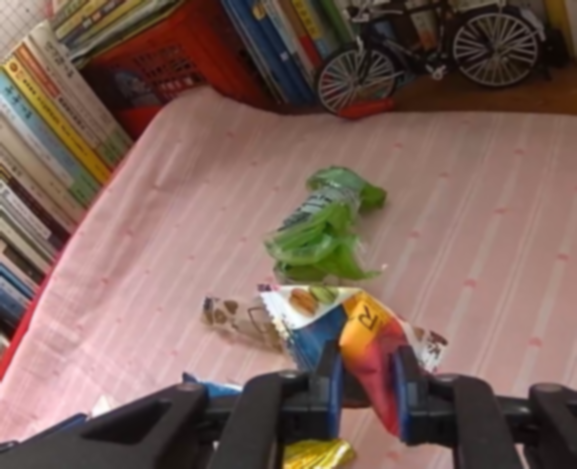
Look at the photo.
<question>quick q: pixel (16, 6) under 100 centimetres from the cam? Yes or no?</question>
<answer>yes</answer>
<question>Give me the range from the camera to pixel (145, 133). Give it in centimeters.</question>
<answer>approx. 44.5 centimetres</answer>
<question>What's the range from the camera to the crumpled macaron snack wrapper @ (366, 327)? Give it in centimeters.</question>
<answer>approx. 14.4 centimetres</answer>
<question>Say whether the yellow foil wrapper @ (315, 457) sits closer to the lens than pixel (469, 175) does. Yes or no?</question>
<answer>yes</answer>
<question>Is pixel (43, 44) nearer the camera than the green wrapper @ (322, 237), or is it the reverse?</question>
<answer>the green wrapper @ (322, 237)</answer>
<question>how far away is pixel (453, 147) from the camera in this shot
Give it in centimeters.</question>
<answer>approx. 29.8 centimetres</answer>
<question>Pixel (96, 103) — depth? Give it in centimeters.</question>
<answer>approx. 51.4 centimetres</answer>
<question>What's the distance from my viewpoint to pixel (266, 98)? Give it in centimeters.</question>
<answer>approx. 44.7 centimetres</answer>
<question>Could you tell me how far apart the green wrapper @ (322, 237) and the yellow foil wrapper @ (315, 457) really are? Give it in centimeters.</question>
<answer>approx. 10.9 centimetres</answer>
